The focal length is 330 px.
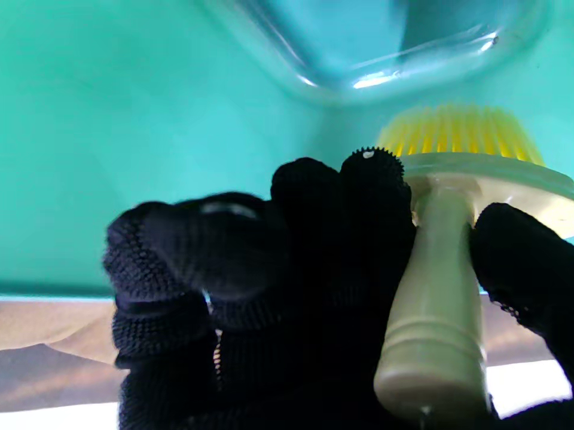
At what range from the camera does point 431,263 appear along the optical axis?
0.068 m

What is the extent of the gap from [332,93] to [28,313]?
1.062 ft

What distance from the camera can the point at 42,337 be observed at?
12.32 inches

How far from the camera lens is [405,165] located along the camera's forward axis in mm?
96

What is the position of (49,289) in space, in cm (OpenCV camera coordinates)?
(-6.4, 2.0, 9.7)

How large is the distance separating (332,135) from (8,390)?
0.355 meters

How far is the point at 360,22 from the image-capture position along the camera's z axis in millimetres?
175

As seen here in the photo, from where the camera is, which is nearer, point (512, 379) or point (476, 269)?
point (476, 269)

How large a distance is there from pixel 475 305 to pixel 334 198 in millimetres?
36

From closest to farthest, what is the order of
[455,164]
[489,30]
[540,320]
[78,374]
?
[540,320] → [455,164] → [489,30] → [78,374]

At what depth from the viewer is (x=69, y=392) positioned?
312 mm

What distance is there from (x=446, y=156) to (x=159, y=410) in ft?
0.320

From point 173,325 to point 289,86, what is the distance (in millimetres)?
178

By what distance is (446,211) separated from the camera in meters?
0.082

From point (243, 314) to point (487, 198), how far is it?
0.254 feet

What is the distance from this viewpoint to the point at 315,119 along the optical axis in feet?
0.738

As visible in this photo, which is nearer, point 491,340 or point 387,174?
point 387,174

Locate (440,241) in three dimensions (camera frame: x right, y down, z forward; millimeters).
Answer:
(36, 6, 73)

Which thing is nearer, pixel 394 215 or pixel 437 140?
pixel 394 215

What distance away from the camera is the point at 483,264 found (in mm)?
71

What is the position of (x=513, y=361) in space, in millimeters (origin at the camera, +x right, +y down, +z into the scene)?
(253, 165, 335)

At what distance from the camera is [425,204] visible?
3.48 inches

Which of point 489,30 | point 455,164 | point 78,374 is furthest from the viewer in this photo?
point 78,374
